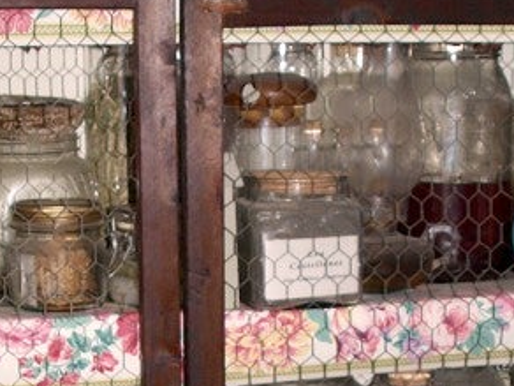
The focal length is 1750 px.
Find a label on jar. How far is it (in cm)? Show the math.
Position in the image: (312, 268)
Edges: (264, 274), (359, 263)
Span in pixels = √((359 - 264)² + (274 - 263)²) = 96 px
Real span ≈ 8.6 cm
Distance from the camera = focal length × real span / span in pixels = 1750 × 8.6 / 96 = 156.8 cm
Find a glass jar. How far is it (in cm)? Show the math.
Position in the image: (463, 159)
Edges: (458, 44), (469, 279)
Span in pixels = √((469 - 458)² + (279 - 44)²) = 235 px
Real span ≈ 22.7 cm
Distance from the camera = focal length × real span / span in pixels = 1750 × 22.7 / 235 = 169.0 cm
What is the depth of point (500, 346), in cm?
158.9
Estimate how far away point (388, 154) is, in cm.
165.9
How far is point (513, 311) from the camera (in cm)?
158.5
